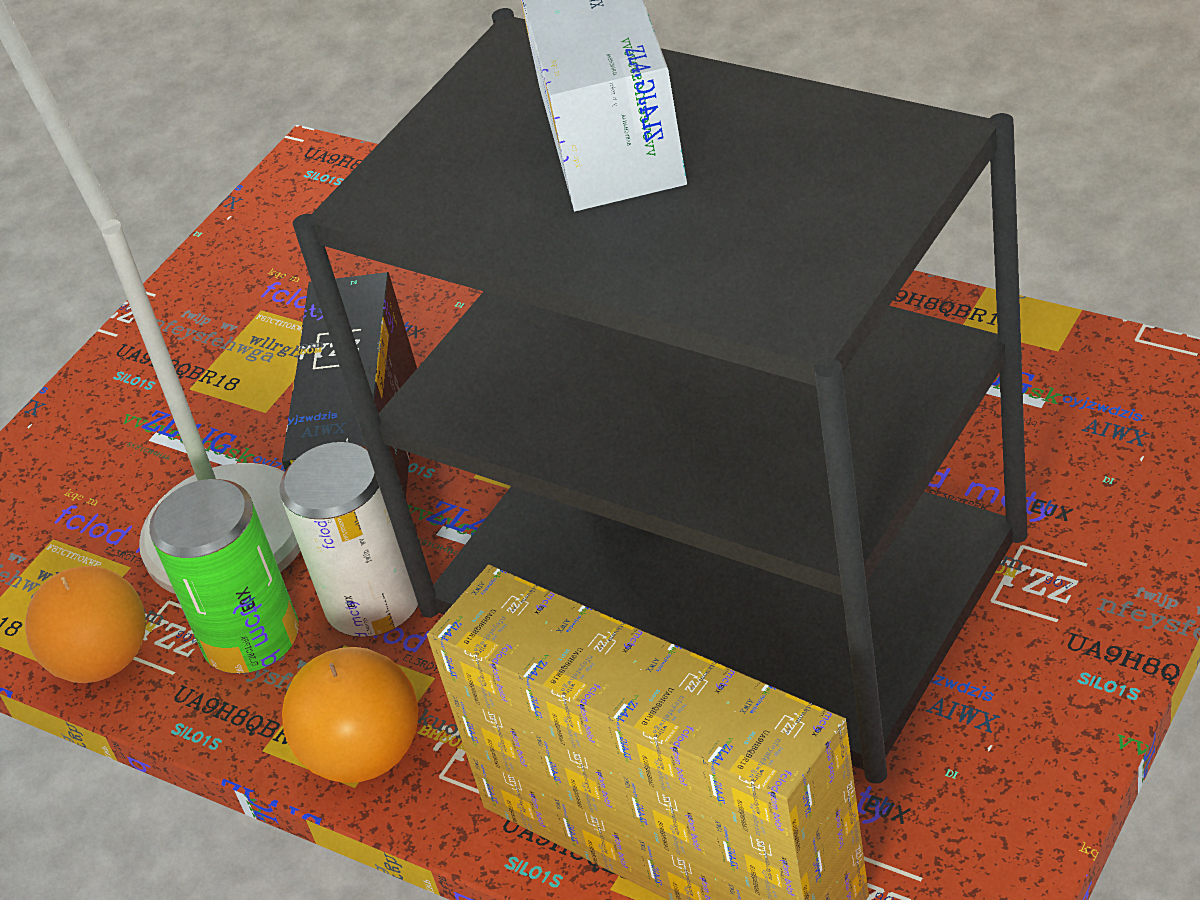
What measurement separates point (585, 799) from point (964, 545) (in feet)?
1.038

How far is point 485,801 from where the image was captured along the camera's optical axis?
132.0 centimetres

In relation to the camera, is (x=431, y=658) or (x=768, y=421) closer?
(x=768, y=421)

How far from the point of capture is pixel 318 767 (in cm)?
132.2

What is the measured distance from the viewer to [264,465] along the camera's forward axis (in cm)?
154.7

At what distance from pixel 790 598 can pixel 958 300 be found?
0.309 meters

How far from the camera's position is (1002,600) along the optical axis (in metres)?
1.377

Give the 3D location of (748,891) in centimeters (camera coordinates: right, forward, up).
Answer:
(8.0, 119.2, -23.8)

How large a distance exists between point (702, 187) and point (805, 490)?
0.181 meters

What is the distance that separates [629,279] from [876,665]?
0.332 m

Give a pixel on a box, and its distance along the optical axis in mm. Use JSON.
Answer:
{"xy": [647, 751], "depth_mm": 1152}

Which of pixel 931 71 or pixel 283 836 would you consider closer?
pixel 283 836

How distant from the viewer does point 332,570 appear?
4.562ft

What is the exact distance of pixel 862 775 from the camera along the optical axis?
4.268 feet

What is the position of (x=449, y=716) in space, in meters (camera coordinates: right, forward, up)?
(-0.094, 1.382, -0.167)

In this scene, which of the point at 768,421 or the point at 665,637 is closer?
the point at 768,421

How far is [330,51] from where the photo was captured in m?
3.494

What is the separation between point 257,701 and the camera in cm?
141.6
